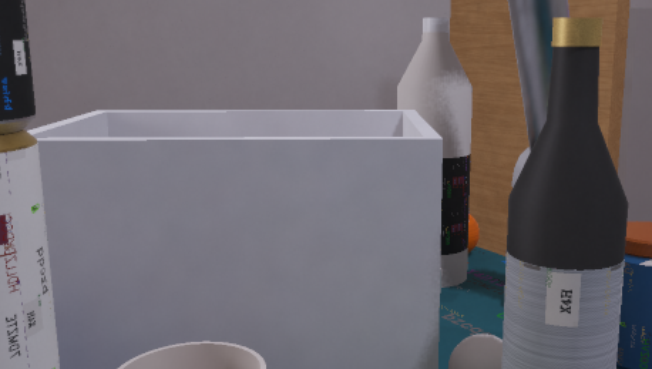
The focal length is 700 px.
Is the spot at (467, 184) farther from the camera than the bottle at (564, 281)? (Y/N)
Y
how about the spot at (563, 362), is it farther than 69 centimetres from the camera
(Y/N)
N
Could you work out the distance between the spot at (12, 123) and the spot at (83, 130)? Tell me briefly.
Best guess: 38.7 centimetres.
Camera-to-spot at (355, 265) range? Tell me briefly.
It's 50.2 centimetres away.
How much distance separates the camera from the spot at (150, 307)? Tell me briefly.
About 51.1 centimetres.
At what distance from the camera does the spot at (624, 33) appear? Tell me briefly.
The depth is 182.9 centimetres.
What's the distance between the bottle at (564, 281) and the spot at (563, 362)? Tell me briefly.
Roughly 5.4 centimetres.
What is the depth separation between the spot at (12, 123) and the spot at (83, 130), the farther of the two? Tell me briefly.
37.3 centimetres.
